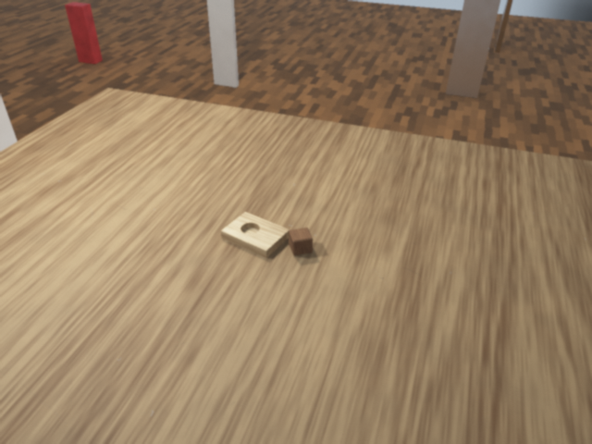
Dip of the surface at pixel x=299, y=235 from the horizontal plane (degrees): 2
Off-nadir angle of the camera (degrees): 53
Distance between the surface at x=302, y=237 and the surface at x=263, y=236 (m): 0.05
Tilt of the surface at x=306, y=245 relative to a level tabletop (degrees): 90
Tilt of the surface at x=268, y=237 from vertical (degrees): 90
